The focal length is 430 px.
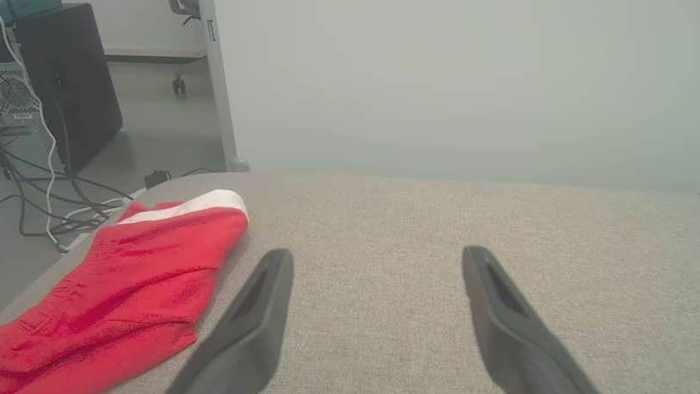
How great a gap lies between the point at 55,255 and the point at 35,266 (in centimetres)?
4.8

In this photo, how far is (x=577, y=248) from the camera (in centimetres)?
37.8

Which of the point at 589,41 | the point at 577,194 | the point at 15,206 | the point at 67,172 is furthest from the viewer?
the point at 67,172

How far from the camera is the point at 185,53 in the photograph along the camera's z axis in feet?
9.436

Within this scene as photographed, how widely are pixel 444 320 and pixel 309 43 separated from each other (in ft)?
2.037

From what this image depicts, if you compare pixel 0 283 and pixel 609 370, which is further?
pixel 0 283

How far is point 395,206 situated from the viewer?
46.6 centimetres

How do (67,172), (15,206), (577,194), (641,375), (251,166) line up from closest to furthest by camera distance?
(641,375), (577,194), (251,166), (15,206), (67,172)

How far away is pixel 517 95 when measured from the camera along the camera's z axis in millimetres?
764

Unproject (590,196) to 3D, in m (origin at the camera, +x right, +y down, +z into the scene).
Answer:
(0.283, -0.001, 0.485)

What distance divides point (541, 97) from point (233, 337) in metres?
0.800

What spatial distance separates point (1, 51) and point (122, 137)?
595 millimetres

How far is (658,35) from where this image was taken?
677 mm

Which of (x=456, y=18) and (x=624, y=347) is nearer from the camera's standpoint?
(x=624, y=347)

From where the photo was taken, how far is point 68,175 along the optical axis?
1.403 meters

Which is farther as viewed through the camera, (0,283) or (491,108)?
(0,283)

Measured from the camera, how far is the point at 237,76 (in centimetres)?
84.3

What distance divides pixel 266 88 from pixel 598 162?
2.144 feet

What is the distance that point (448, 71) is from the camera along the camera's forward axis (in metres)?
0.767

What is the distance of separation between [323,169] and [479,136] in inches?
12.56

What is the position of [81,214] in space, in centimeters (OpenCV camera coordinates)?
(-72.9, 5.1, 120.8)

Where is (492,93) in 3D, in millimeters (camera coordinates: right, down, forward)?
(256, -187, 770)

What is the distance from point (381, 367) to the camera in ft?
0.901
